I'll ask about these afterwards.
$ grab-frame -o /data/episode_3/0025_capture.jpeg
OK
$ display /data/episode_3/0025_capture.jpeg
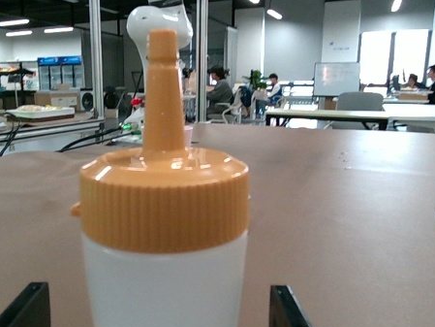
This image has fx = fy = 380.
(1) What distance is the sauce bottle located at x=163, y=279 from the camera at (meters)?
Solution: Roughly 0.109 m from the viewpoint.
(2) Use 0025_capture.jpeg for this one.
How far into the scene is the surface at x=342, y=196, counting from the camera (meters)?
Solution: Approximately 0.658 m.
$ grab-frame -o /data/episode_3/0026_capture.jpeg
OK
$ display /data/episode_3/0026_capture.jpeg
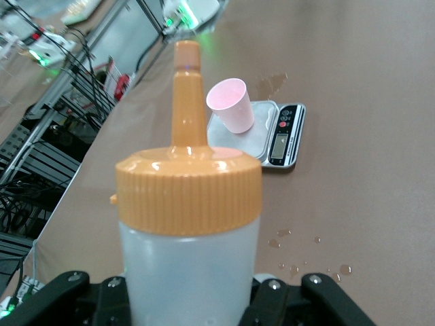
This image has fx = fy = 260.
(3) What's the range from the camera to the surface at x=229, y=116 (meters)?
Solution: Somewhere near 0.469 m.
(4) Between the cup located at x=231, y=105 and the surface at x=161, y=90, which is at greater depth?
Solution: That would be the surface at x=161, y=90.
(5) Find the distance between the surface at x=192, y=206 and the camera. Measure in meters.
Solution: About 0.086 m from the camera.
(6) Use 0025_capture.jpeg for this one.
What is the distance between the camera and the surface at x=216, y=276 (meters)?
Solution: The camera is 0.116 m from the surface at x=216, y=276.
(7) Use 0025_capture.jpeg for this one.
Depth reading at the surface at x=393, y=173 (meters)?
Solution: Somewhere near 0.828 m.
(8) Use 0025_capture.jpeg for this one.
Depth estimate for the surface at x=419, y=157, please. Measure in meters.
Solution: 1.033 m.
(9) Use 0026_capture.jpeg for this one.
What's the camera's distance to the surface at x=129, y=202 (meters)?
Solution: Somewhere near 0.090 m.
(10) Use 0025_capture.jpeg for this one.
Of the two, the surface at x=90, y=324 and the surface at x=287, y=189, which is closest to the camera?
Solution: The surface at x=90, y=324 is the nearer one.
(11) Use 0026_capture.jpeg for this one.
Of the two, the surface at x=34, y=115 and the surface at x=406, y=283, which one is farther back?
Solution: My answer is the surface at x=34, y=115.
